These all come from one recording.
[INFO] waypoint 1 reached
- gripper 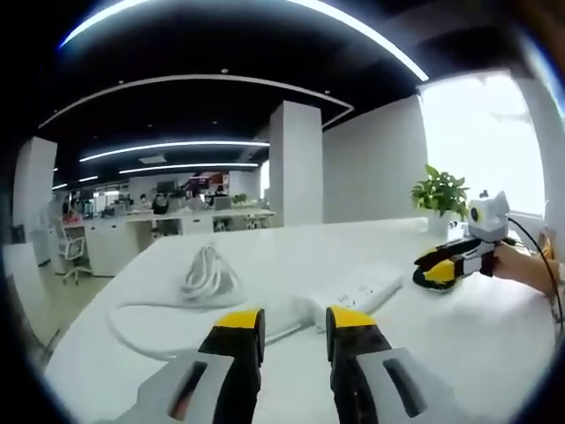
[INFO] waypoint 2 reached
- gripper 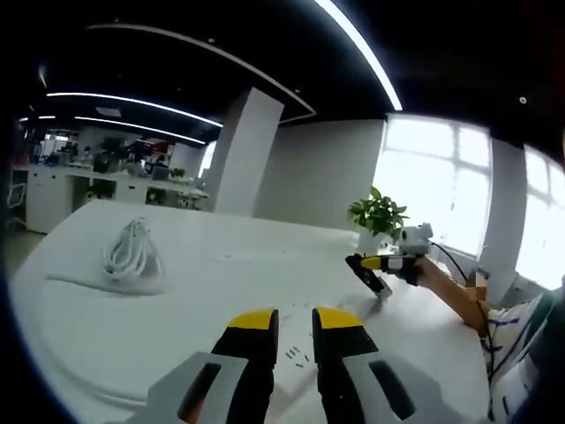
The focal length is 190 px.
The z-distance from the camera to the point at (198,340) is fourteen centimetres.
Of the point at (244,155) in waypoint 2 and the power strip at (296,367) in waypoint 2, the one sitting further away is the point at (244,155) in waypoint 2.
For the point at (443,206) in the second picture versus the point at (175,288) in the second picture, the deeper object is the point at (443,206) in the second picture.
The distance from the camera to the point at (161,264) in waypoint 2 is twenty-three centimetres.
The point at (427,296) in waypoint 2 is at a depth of forty-two centimetres.
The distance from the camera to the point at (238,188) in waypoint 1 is four hundred ninety-six centimetres.
